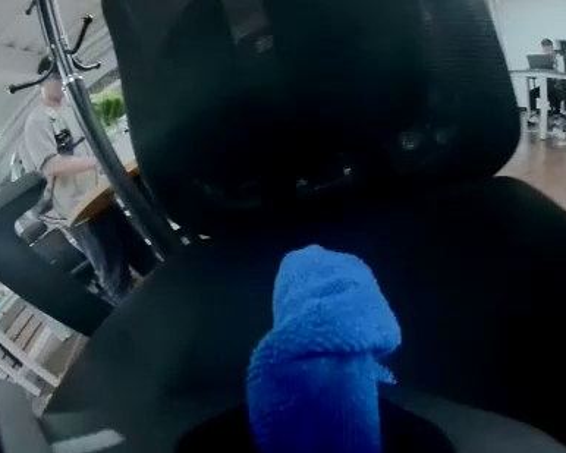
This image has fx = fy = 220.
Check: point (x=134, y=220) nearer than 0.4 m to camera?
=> No
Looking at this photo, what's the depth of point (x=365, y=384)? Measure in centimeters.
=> 5.4 cm
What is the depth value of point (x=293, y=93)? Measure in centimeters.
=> 21.7 cm
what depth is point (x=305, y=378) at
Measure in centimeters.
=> 5.6 cm
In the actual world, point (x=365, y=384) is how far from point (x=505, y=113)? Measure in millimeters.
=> 290 mm
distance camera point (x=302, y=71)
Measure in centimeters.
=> 20.3 cm
